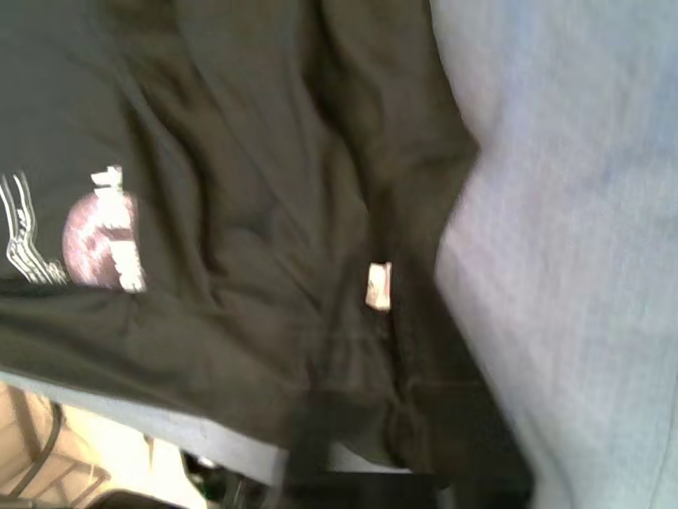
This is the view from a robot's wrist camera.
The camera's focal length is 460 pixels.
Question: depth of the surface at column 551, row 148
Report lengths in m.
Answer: 0.21 meters

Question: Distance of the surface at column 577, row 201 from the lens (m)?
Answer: 0.21 meters

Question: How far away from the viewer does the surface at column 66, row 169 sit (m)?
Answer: 0.32 meters

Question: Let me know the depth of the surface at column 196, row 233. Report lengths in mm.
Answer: 277 millimeters

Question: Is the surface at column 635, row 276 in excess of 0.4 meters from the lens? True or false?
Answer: false

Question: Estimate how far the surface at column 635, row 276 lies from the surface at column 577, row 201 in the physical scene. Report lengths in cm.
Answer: 4 centimeters

